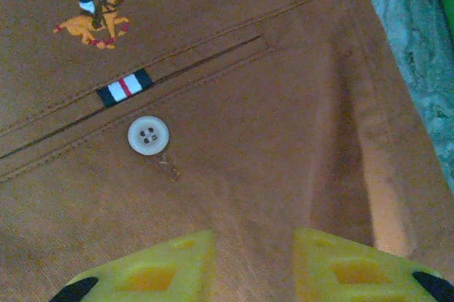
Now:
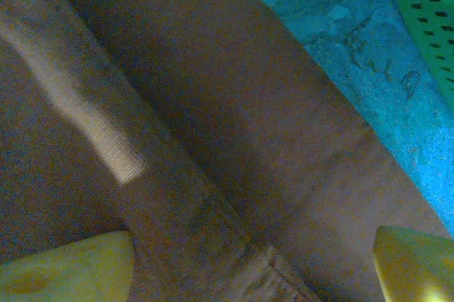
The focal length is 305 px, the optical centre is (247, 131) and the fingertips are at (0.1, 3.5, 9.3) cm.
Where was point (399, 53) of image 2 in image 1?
out of view
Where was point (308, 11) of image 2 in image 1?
[437, 142]
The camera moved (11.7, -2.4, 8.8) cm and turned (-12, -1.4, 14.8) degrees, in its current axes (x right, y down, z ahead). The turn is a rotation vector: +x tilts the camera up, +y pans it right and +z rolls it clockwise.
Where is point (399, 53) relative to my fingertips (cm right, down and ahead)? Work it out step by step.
Match in image 1: out of view, so can't triangulate
Estimated depth ≈ 15.9 cm
Right of the camera = (x − centre x) × depth ÷ focal length = (399 − 247) × 15.9 ÷ 305 = 7.9 cm
Down from the camera = (y − centre y) × depth ÷ focal length = (53 − 131) × 15.9 ÷ 305 = -4.1 cm
From the fingertips = (right, down, depth) − fingertips = (7.9, -4.1, 15.9) − (0.1, 3.5, 9.3) = (7.8, -7.6, 6.6) cm
Between the fingers? no
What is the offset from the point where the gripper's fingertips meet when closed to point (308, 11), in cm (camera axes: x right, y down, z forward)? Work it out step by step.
Match in image 1: (437, 142)
Lens distortion: small
Corrected for the turn = (437, 142) rotated by (12, 1.4, -14.8) degrees = (442, 25)
Shift in x = 442 − 308 = 134 px
Pixels from centre = 442 − 247 = 195 px
Depth = (focal length × move right − pixels from centre × move ahead) ÷ shift = (305 × 11.7 − 195 × 8.8) ÷ 134 = (3568.5 − 1716) ÷ 134 = 1852.5 ÷ 134 = 13.8 cm
Right of the camera = (x − centre x) × depth ÷ focal length = (308 − 247) × 13.8 ÷ 305 = 2.8 cm
Down from the camera = (y − centre y) × depth ÷ focal length = (11 − 131) × 13.8 ÷ 305 = -5.4 cm
From the fingertips = (right, down, depth) − fingertips = (2.8, -5.4, 13.8) − (0.1, 3.5, 9.3) = (2.7, -8.9, 4.5) cm
Between the fingers? no
